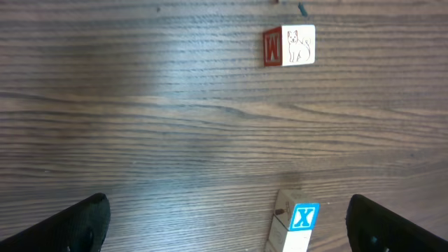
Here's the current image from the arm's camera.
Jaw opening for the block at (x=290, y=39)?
1.6 inches
